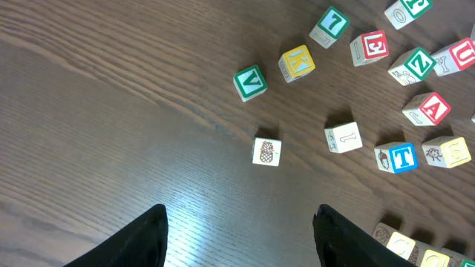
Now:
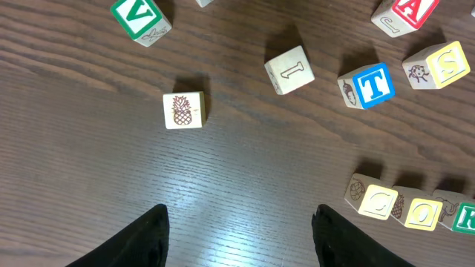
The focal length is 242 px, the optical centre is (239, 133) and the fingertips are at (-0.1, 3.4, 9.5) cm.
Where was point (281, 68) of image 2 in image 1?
[340, 135]
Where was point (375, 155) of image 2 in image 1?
[397, 210]
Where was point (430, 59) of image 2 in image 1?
[444, 146]
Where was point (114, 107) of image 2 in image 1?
[209, 140]
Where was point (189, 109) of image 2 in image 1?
[272, 151]
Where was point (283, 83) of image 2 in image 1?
[340, 145]
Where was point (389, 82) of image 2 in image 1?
[414, 157]
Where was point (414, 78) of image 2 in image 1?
[430, 157]
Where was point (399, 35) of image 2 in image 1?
[421, 125]
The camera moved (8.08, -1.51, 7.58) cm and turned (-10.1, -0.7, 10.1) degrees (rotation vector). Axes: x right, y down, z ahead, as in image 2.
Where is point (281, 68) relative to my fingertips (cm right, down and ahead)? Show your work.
Match in image 1: (340, 135)
Lens distortion: small
With the camera's turn undone = (340, 135) rotated by (10.1, 0.7, -10.1) degrees = (341, 73)
Disparity in x = 341 - 281 = 60 px
Pixels from centre = 341 - 239 = 102 px
Depth = (focal length * move right - pixels from centre * move ahead) / disparity = (242 * 8.08 - 102 * 7.58) / 60 = (1955.36 - 773.16) / 60 = 1182.2 / 60 = 19.7 cm
Right of the camera = (x - centre x) * depth / focal length = (281 - 239) * 19.7 / 242 = 3.4 cm
Down from the camera = (y - centre y) * depth / focal length = (68 - 133) * 19.7 / 242 = -5.3 cm
From the fingertips = (right, down, depth) - fingertips = (3.4, -5.3, 19.7) - (-0.1, 3.4, 9.5) = (3.5, -8.7, 10.2) cm
Is that point where the fingertips would close? no
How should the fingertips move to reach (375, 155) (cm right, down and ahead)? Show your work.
Match in image 1: (397, 210)
Lens distortion: small
With the camera's turn undone = (397, 210) rotated by (10.1, 0.7, -10.1) degrees = (404, 138)
Disparity in x = 404 - 375 = 29 px
Pixels from centre = 404 - 239 = 165 px
Depth = (focal length * move right - pixels from centre * move ahead) / disparity = (242 * 8.08 - 165 * 7.58) / 29 = (1955.36 - 1250.7) / 29 = 704.66 / 29 = 24.3 cm
Right of the camera ~ 13.9 cm
Down from the camera ~ 2.2 cm
From the fingertips = (right, down, depth) - fingertips = (13.9, 2.2, 24.3) - (-0.1, 3.4, 9.5) = (14.0, -1.2, 14.8) cm
Is that point where the fingertips would close? no
